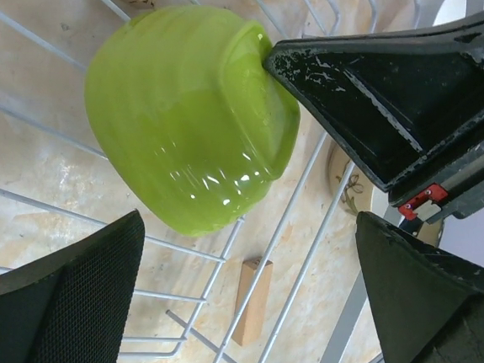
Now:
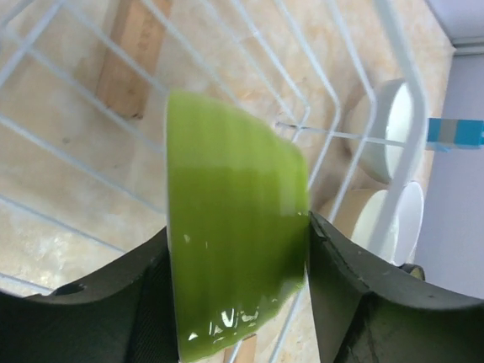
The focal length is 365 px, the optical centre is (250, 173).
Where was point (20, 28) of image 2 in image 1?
out of view
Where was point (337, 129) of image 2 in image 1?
hidden
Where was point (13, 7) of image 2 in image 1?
out of view
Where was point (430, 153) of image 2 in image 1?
hidden
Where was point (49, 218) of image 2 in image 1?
[49, 126]
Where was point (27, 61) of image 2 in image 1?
out of view
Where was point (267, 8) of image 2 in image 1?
out of view
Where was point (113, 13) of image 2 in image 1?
out of view
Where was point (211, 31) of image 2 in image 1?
out of view
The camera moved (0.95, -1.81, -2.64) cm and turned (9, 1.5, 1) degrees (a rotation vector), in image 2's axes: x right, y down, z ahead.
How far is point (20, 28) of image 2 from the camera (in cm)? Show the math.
Same point in image 1: out of view, so can't triangulate
Depth ≈ 17.4 cm
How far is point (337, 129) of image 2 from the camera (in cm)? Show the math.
Same point in image 1: hidden, so can't triangulate
Depth ≈ 40.7 cm
